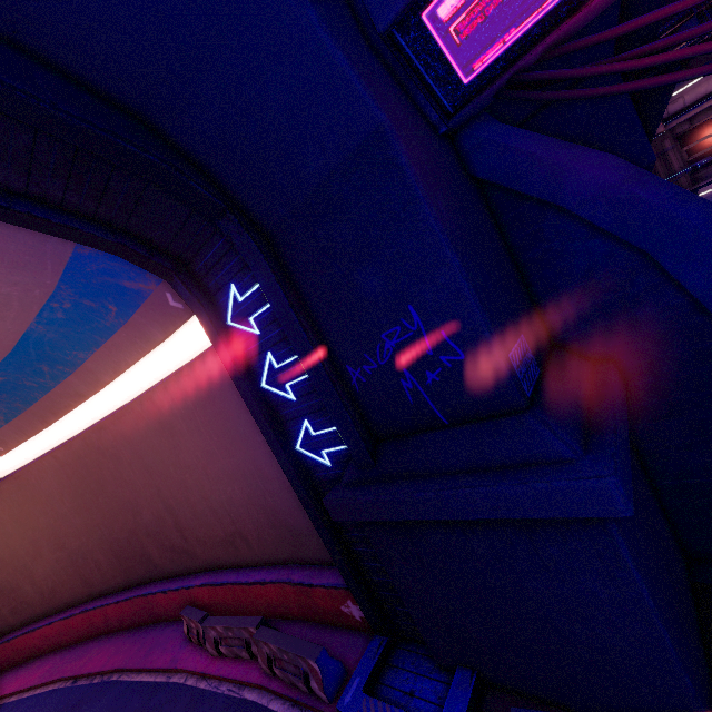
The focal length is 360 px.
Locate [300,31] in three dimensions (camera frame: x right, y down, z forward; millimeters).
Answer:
(-580, -3414, 3748)

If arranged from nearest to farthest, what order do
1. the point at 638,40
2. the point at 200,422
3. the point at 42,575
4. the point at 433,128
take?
1. the point at 433,128
2. the point at 638,40
3. the point at 200,422
4. the point at 42,575

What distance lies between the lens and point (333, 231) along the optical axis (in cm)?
502

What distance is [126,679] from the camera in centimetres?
1137

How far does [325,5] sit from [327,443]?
611 centimetres

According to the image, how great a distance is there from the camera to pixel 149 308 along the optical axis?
8305mm

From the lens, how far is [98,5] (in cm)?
367

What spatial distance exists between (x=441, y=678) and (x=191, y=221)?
30.2ft

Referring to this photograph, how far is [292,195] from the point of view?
510 centimetres

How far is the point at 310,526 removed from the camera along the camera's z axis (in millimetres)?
9008

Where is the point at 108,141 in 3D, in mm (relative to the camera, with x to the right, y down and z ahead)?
(-3094, -2676, 4449)

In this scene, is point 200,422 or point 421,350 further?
point 200,422

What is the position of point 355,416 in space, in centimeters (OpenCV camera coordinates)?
(-1, 100, 587)

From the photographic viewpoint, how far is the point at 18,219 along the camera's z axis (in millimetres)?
5410

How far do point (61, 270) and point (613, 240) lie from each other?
1019 centimetres

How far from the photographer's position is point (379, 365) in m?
5.41

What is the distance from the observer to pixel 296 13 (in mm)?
3648

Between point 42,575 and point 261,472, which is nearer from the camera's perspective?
point 261,472

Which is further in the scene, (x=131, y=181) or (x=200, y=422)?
(x=200, y=422)

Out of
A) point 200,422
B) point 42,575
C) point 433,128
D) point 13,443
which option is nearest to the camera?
point 433,128

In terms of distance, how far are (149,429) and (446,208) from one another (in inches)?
436

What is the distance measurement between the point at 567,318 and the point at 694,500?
12.0ft

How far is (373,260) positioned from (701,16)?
1958cm
